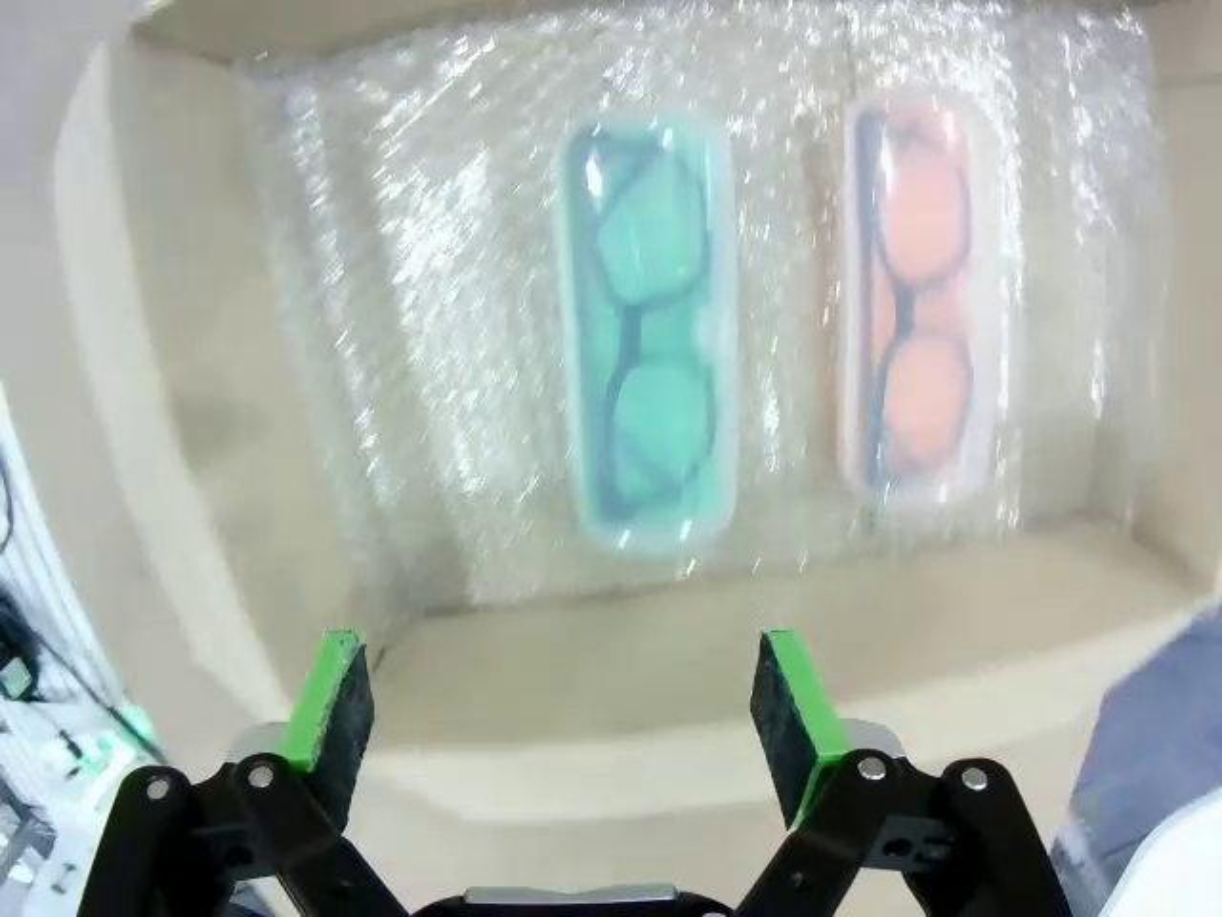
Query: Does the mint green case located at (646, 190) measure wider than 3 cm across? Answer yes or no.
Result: yes
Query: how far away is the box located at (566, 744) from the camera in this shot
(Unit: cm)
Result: 22.1 cm
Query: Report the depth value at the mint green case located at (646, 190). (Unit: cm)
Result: 23.1 cm
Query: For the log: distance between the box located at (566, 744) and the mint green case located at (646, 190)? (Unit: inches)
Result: 7.6 in
